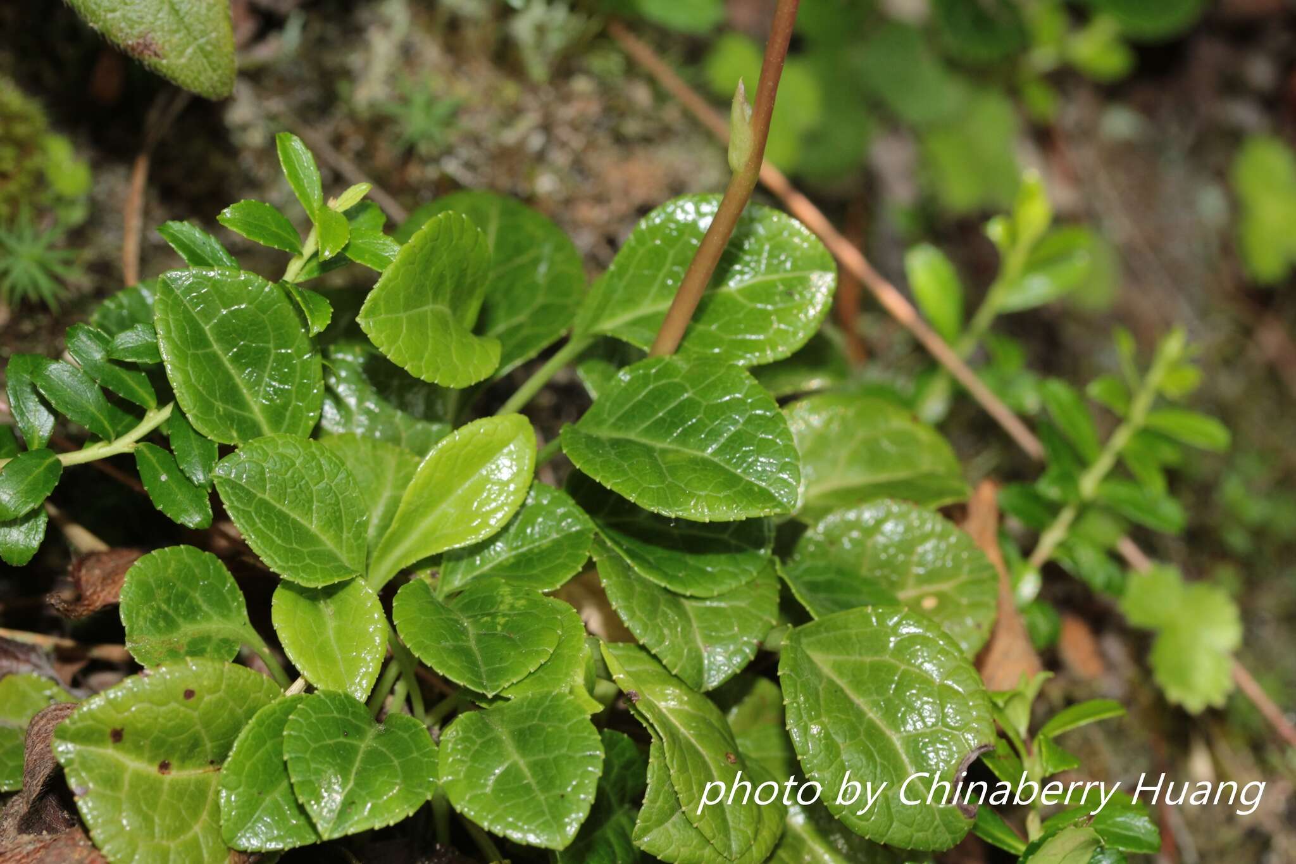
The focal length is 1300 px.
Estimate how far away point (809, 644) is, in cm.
14.7
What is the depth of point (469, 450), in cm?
14.2
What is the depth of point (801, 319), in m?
0.156
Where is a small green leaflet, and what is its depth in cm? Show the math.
Pixel: (738, 294)
Endpoints: (595, 284), (836, 281)
Apparent size = sqrt((836 - 595)^2 + (284 - 281)^2) = 241 px
Physical size ≈ 2.9 cm
Depth = focal length * physical size / apparent size = 1300 * 2.9 / 241 = 15.6 cm
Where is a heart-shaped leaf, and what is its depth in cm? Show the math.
Pixel: (885, 718)
Endpoints: (841, 611), (940, 847)
Apparent size = sqrt((940 - 841)^2 + (847 - 611)^2) = 256 px
Physical size ≈ 2.8 cm
Depth = focal length * physical size / apparent size = 1300 * 2.8 / 256 = 14.2 cm
